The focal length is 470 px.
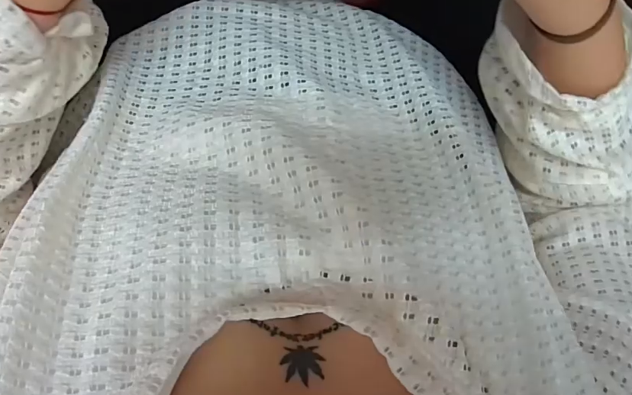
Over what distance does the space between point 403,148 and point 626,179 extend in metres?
0.167

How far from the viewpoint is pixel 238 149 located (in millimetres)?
255

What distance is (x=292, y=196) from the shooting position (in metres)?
0.242

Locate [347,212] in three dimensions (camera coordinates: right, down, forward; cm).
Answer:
(1.5, 0.7, 22.2)

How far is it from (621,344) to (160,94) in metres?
0.331

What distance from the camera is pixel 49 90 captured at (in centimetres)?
22.2

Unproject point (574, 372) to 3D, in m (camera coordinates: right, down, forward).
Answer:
(0.135, 0.088, 0.202)

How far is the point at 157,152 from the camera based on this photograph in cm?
26.5

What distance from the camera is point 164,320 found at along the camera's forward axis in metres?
0.189

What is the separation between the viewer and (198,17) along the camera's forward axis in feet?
1.074

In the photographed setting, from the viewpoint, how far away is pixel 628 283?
249mm

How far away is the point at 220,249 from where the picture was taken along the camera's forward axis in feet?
0.702

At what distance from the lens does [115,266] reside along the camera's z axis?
202 mm

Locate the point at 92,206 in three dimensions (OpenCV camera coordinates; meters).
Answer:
(-0.114, 0.005, 0.224)
